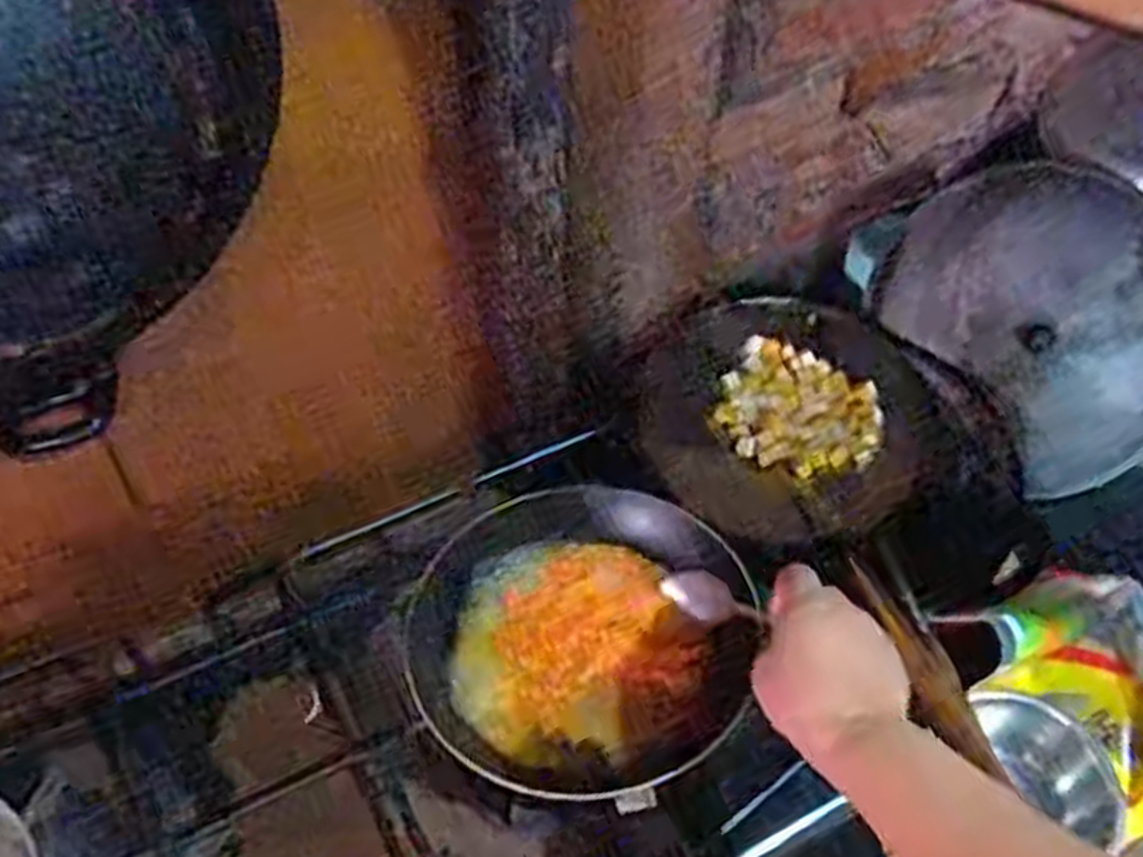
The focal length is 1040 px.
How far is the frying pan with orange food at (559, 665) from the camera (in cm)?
71.9
